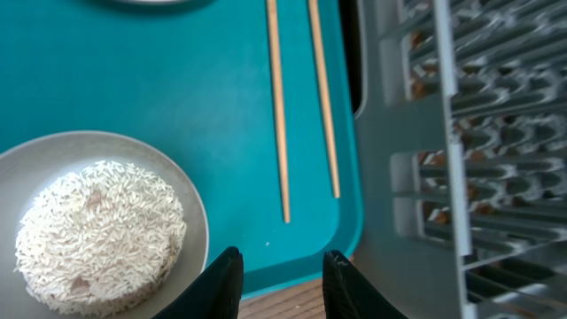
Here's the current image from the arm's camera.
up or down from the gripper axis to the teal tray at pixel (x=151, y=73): up
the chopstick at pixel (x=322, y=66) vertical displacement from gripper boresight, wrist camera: up 3.6 cm
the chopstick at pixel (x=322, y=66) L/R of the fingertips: right
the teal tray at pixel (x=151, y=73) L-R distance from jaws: left 9.4 cm
